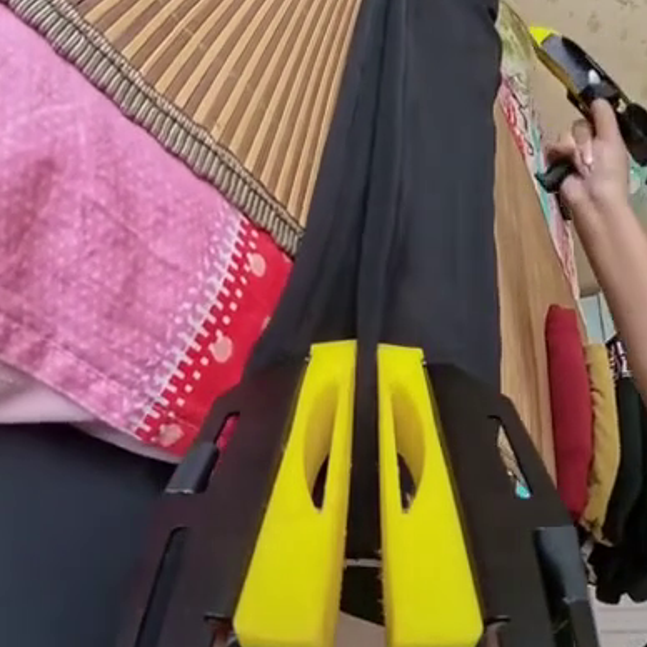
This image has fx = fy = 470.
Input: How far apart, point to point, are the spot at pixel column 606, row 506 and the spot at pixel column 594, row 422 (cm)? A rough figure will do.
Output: 16 centimeters
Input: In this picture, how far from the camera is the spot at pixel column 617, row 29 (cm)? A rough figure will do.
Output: 143 centimeters
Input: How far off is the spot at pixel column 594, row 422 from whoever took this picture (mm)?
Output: 776 millimeters
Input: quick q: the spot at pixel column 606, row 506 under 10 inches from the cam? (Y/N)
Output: N
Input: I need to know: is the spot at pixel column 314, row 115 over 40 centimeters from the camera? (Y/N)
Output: N
